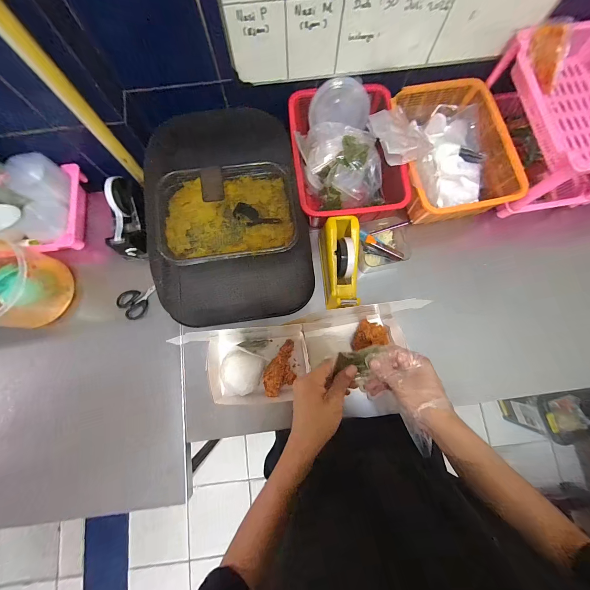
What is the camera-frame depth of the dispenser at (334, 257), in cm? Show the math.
Opposite edges: (339, 216), (339, 308)
True size across the line of sight ≈ 19.1 cm
Size in pixels = 308 - 216 = 92 px
Focal length ≈ 260 px
Distance = focal length × true size / size in pixels = 260 × 19.1 / 92 = 54.0 cm
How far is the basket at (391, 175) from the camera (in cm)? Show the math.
Opposite edges: (365, 83), (384, 217)
True size across the line of sight ≈ 30.3 cm
Size in pixels = √((384 - 365)² + (217 - 83)²) = 135 px
Distance = focal length × true size / size in pixels = 260 × 30.3 / 135 = 58.4 cm
